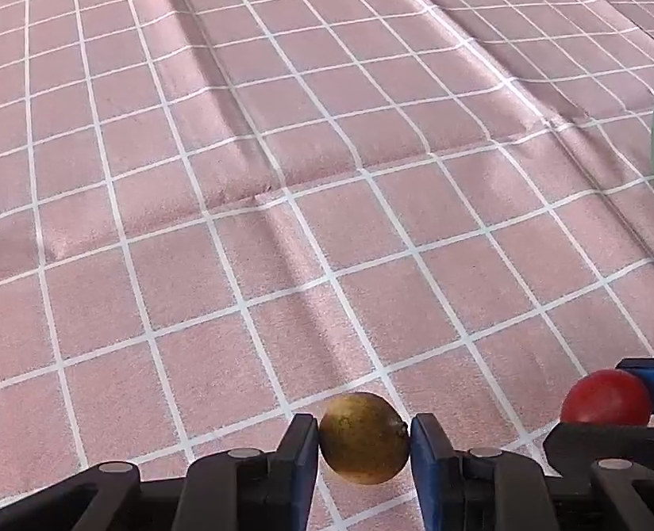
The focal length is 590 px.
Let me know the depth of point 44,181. roughly 27.1 centimeters
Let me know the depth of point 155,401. roughly 20.9 centimeters
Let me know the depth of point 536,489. roughly 8.6 centimeters
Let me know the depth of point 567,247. roughly 26.4 centimeters
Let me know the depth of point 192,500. roughly 8.5 centimeters
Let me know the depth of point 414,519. roughly 18.8 centimeters
